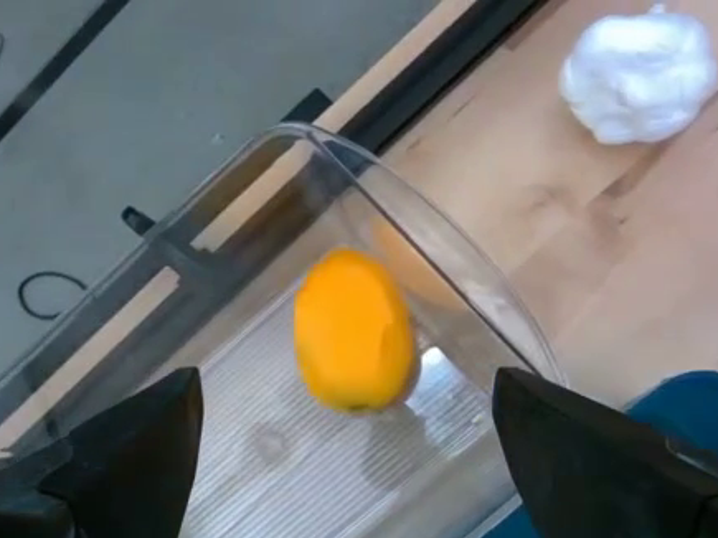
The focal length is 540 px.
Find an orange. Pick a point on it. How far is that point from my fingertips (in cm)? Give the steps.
Where the fingertips would meet: pixel (348, 396), depth ≈ 11.0 cm
Orange: pixel (354, 337), depth ≈ 22.7 cm
Ahead = object depth - fingertip depth = 22.7 - 11.0 = 11.7 cm
Right of the fingertips ≈ 1.3 cm
Down from the fingertips ≈ -0.4 cm
Distance = √(ahead² + right² + down²) = √(11.7² + 1.3² + (-0.4)²) = 11.8 cm
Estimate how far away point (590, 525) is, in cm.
7.6
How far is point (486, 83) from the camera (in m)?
0.290
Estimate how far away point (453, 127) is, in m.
0.291
